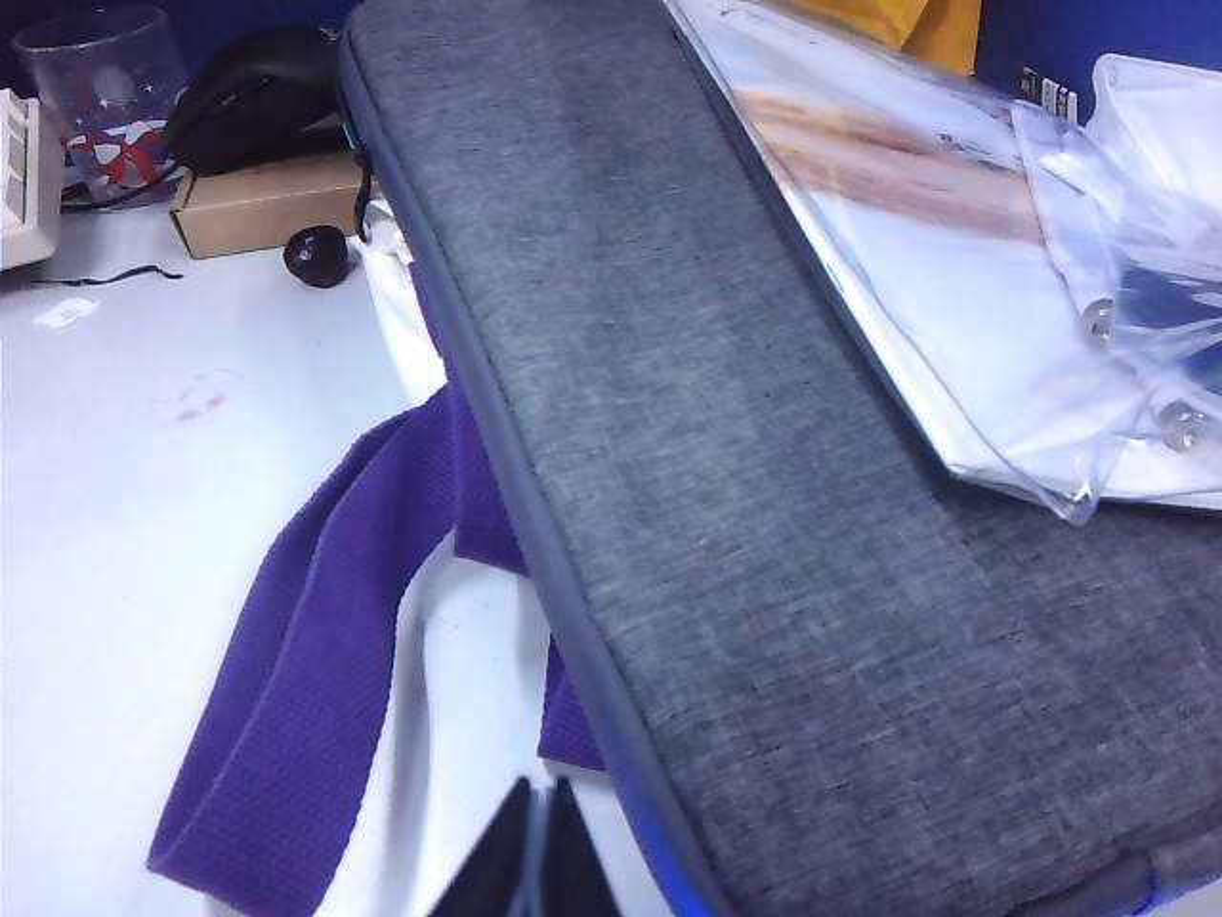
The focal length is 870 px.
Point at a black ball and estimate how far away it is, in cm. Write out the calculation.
Position in the image: (316, 253)
Opposite edges: (316, 226), (316, 285)
Apparent size = 285 - 226 = 59 px
Real size: about 2.8 cm
Depth = focal length * real size / apparent size = 870 * 2.8 / 59 = 41.3 cm
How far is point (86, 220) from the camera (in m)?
0.506
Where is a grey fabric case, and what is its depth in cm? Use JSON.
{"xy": [875, 688], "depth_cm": 14.4}
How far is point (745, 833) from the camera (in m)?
0.128
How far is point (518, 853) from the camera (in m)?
0.081
